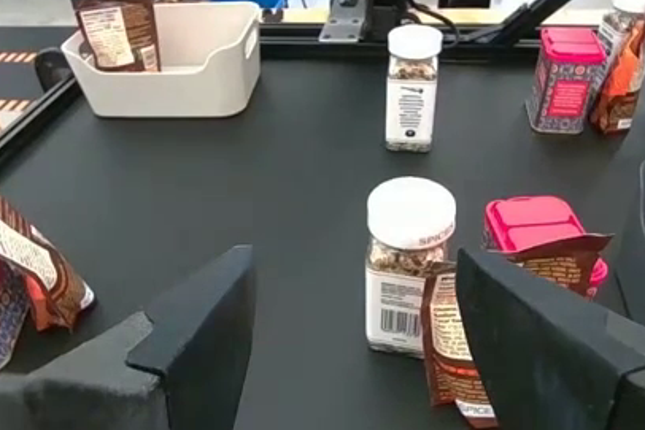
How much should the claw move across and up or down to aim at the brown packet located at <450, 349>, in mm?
61 right and 108 down
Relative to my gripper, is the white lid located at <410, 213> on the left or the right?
right
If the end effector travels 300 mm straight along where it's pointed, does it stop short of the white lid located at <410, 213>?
no
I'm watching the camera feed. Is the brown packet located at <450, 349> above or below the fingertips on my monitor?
below
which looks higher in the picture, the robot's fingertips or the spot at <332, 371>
the robot's fingertips
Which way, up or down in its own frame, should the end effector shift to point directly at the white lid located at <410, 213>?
down
